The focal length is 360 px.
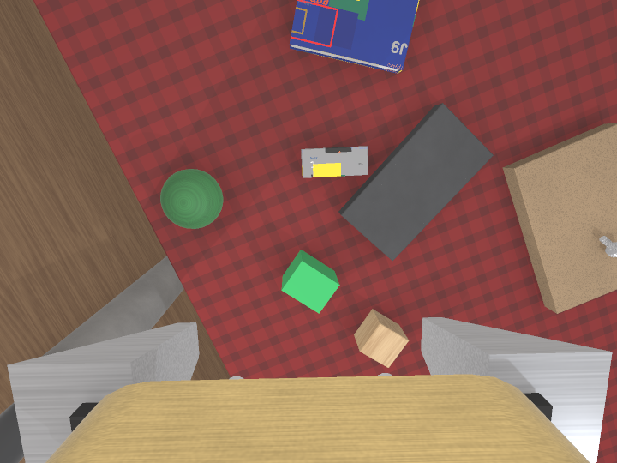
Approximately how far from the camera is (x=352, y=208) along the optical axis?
41.8 centimetres

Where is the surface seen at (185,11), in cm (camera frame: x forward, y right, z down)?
(39.1, -13.4, -24.0)

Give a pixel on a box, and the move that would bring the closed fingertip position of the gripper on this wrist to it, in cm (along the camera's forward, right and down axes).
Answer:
[334,161], offset (27.1, 2.9, -12.1)

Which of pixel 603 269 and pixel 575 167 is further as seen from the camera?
pixel 603 269

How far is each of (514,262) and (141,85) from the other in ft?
1.665

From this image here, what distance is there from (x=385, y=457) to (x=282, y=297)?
0.416 meters

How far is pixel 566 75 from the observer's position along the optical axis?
1.388 ft

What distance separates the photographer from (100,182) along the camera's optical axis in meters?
0.894

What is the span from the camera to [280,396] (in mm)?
70

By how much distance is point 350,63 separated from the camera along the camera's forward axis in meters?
0.409

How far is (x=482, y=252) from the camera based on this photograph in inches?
18.29

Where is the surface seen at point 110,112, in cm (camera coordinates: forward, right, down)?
(40.9, -22.6, -13.6)

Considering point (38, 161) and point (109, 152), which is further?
point (109, 152)

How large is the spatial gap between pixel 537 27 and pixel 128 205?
964 millimetres

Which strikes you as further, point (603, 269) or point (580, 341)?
point (580, 341)

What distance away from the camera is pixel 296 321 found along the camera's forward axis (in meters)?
0.473

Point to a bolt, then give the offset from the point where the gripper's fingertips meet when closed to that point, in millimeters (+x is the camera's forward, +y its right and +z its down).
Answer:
[609, 247], offset (294, 364, -22)

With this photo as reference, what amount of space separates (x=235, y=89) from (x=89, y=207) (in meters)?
0.582

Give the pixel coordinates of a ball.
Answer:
[191,198]

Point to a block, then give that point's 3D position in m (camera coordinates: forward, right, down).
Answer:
[309, 281], at (0.408, 0.001, 0.057)

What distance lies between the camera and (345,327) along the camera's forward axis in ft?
1.568
